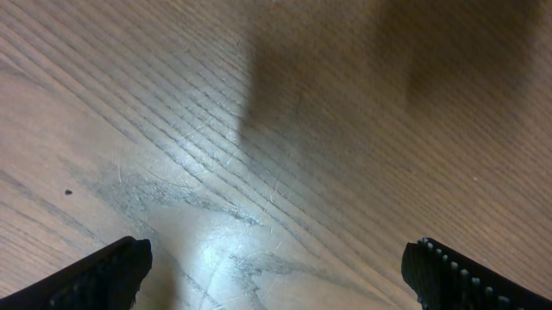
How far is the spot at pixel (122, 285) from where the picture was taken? 0.085 m
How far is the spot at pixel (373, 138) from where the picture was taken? 0.158 m
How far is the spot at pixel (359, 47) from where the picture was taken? 0.144 m
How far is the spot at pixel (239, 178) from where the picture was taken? 0.168 m
